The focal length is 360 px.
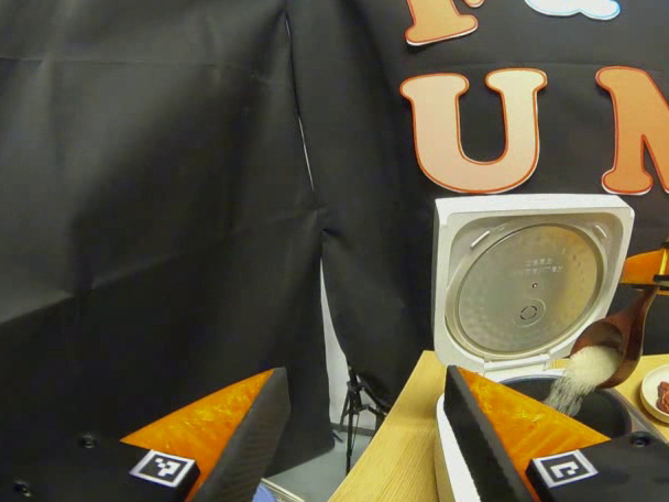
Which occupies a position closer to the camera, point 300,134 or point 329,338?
point 300,134

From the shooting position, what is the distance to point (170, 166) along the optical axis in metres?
0.567

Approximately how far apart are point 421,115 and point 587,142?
38.3cm

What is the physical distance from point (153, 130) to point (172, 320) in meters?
0.384

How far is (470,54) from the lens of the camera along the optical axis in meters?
0.627

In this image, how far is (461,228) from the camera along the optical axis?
321 mm

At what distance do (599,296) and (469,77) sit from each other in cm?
59.1

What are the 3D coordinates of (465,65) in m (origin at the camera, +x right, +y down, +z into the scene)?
(0.286, -0.467, 0.641)

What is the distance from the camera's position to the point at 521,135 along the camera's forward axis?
62.0 cm

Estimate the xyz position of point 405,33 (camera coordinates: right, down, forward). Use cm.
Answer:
(16.3, -60.3, 69.6)

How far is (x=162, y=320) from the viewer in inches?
22.36

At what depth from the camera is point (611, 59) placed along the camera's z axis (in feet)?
1.479

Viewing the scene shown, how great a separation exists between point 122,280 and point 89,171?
204 mm

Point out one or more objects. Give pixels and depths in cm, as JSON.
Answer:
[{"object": "open rice cooker", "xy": [529, 295], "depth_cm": 35.3}]

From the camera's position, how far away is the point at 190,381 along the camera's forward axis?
0.612 m

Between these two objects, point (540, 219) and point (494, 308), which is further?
point (494, 308)

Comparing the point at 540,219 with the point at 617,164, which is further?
the point at 617,164

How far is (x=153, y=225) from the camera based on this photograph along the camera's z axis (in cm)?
54.8
